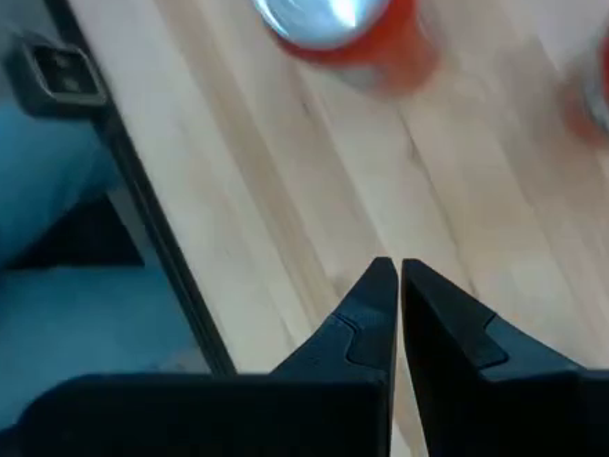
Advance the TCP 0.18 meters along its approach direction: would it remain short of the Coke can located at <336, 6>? nope
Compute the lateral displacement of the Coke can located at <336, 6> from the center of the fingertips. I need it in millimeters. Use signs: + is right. -20
